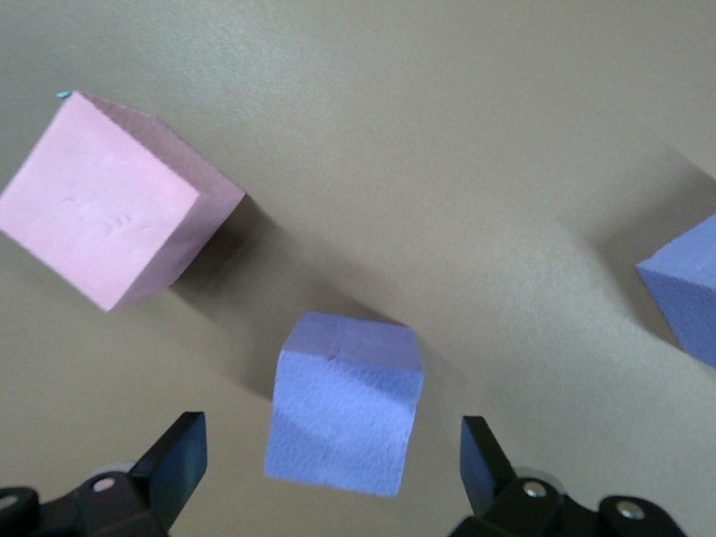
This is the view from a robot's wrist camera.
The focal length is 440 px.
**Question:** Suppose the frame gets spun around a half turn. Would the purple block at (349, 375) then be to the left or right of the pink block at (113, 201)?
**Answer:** left

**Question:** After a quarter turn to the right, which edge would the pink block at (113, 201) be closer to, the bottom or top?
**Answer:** top

